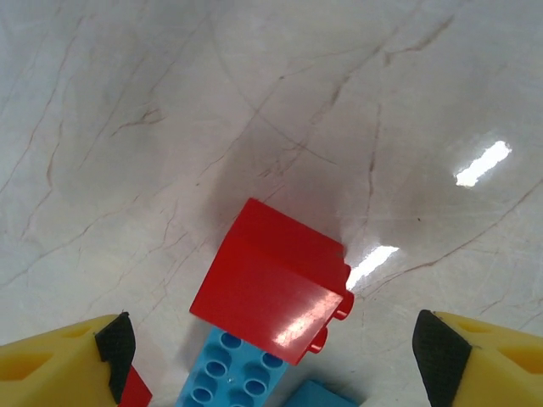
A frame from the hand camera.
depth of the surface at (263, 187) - 0.118 m.
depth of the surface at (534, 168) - 0.101 m.
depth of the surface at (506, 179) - 0.104 m.
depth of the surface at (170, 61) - 0.108 m.
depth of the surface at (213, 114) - 0.112 m.
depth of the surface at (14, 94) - 0.121 m.
